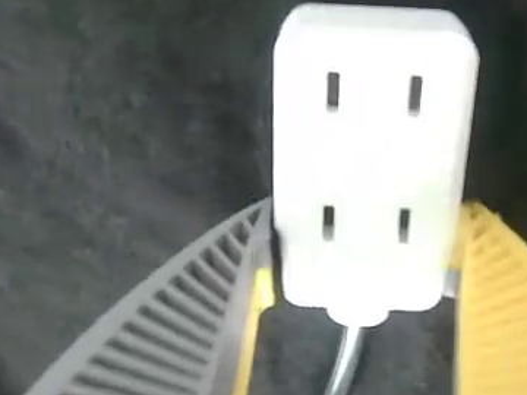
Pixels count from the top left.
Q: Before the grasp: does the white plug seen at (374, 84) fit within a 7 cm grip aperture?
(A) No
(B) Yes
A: (B)
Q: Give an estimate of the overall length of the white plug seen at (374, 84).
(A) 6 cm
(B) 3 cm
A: (A)
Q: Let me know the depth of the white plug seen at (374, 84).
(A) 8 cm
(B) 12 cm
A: (B)
